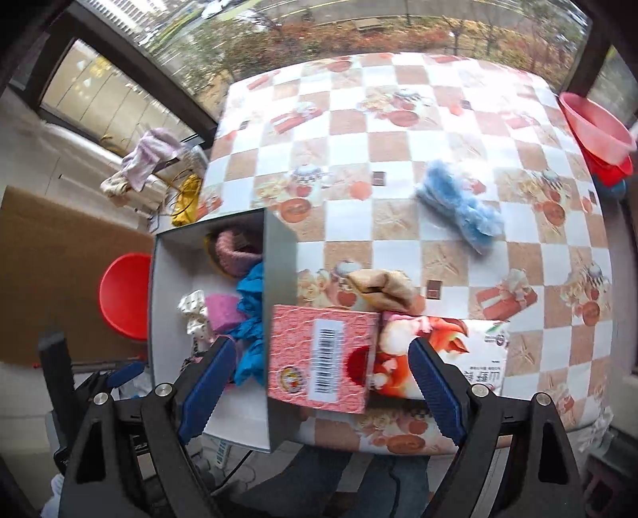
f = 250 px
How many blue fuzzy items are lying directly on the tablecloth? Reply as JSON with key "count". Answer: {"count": 1}
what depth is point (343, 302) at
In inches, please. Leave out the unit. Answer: 12.9
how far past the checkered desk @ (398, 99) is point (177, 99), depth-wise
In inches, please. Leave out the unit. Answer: 13.4
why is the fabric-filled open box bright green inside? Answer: It isn't green; the inside of that open box is light grey or white.
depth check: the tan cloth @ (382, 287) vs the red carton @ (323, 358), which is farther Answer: tan cloth
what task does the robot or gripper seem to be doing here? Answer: sorting soft fabric items into a box
